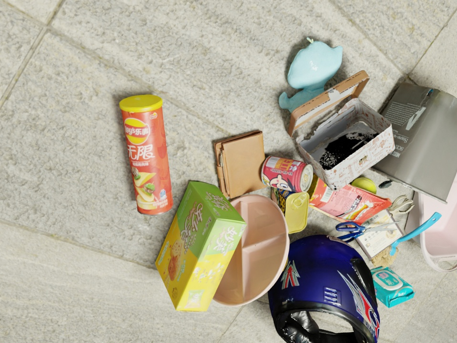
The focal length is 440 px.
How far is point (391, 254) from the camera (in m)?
1.163
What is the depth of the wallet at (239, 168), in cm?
91.3
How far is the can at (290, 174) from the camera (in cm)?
92.4
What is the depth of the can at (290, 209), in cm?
97.9
